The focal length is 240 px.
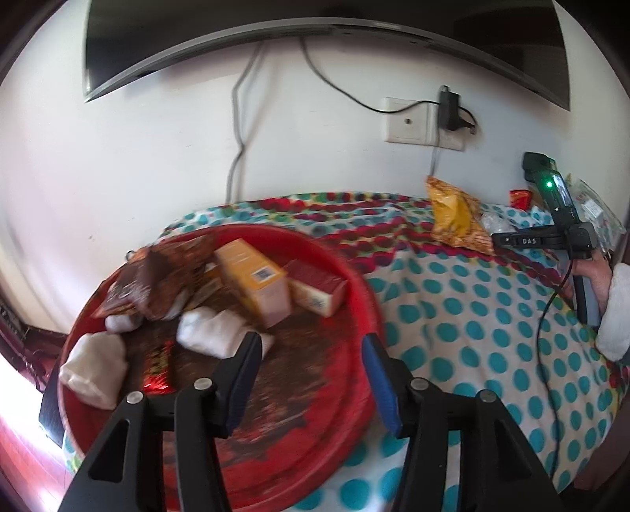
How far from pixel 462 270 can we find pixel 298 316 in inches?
8.55

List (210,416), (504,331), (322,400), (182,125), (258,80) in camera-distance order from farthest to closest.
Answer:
(182,125) > (258,80) > (504,331) > (322,400) > (210,416)

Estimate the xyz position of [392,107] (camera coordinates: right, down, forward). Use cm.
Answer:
(14.0, -28.4, 32.9)

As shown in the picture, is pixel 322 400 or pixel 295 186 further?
pixel 295 186

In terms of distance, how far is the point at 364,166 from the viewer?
40.6cm

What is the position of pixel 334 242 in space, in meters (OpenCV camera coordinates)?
(0.033, -0.040, 0.329)

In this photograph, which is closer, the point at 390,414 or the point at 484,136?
the point at 390,414

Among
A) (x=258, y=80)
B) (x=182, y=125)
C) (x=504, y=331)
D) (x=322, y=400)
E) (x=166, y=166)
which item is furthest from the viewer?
(x=166, y=166)

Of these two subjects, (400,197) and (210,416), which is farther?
(400,197)

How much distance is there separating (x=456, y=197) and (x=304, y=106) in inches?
11.18

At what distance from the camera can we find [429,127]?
1.135 ft

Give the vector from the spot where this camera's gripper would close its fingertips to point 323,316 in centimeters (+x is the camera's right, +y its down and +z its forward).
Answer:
(1.2, 0.8, 10.0)

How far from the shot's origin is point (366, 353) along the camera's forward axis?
0.336 feet

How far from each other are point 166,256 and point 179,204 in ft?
1.047

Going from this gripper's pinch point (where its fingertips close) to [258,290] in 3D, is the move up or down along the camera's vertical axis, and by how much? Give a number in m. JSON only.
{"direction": "up", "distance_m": 0.020}

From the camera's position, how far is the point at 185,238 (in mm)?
296

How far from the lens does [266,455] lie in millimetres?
129

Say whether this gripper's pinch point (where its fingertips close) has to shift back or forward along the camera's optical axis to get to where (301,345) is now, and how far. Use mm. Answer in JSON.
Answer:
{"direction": "forward", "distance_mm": 75}

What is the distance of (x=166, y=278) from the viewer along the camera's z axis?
0.165m

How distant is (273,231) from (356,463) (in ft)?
0.842

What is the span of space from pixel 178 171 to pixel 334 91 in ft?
1.048

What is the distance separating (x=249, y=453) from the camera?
0.427ft

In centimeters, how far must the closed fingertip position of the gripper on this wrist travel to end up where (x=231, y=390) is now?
6.5

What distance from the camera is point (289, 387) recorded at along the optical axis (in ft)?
0.570

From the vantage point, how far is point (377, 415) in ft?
0.489

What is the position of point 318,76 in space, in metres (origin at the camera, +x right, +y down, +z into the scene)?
(0.013, -0.321, 0.301)

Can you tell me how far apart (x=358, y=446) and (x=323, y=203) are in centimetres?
38.2
